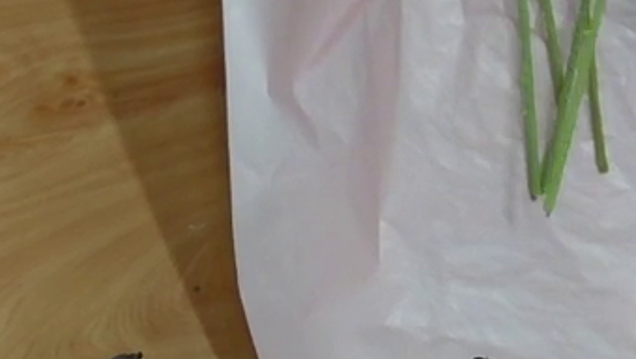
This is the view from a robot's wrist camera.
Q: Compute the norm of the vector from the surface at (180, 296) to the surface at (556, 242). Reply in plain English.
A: The real-world distance between the surface at (180, 296) and the surface at (556, 242) is approximately 19.2 centimeters.
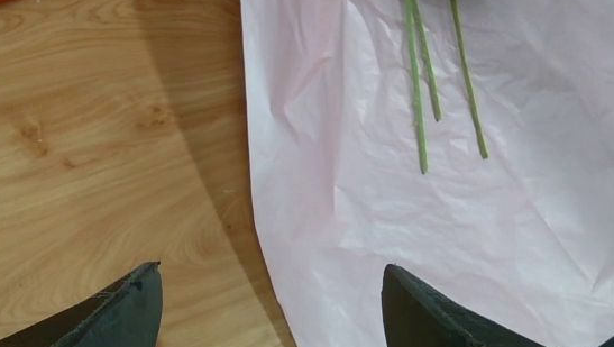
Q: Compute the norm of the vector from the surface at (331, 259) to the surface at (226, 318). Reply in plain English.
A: The real-world distance between the surface at (331, 259) and the surface at (226, 318) is approximately 9.3 centimeters.
